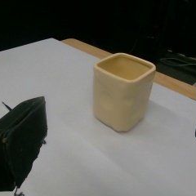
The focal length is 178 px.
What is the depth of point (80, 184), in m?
0.242
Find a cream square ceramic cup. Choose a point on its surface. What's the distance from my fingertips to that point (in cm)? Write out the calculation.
Where the fingertips would meet: at (117, 107), depth ≈ 11.2 cm
Cream square ceramic cup: at (123, 90), depth ≈ 25.8 cm
Forward = object depth - fingertip depth = 25.8 - 11.2 = 14.6 cm
Right of the fingertips ≈ 2.1 cm
Down from the fingertips ≈ -1.7 cm
Total distance = √(forward² + right² + down²) = √(14.6² + 2.1² + (-1.7)²) = 14.8 cm
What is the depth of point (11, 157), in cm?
6.4
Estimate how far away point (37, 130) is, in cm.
8.1
